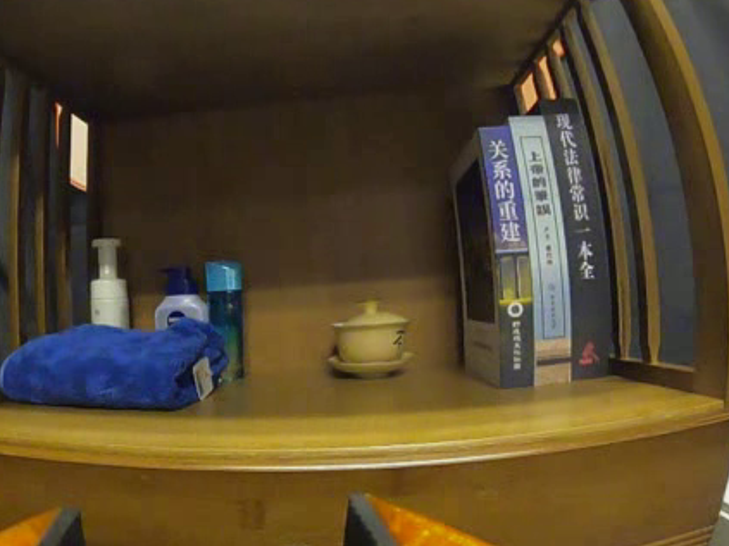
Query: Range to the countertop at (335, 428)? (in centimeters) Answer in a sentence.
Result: Measured from the camera, the countertop at (335, 428) is 34.6 cm away.
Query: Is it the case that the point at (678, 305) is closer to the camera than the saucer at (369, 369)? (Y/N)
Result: N
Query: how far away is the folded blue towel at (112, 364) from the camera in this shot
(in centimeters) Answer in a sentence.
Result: The camera is separated from the folded blue towel at (112, 364) by 40.3 cm.
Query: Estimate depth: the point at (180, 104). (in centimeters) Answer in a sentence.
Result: From the viewpoint of this photo, the point at (180, 104) is 67.6 cm away.
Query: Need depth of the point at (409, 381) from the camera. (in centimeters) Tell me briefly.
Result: The point at (409, 381) is at a depth of 53.2 cm.
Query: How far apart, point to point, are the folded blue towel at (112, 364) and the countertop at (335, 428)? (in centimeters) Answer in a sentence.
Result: The estimated distance from the countertop at (335, 428) to the folded blue towel at (112, 364) is 18.9 cm.
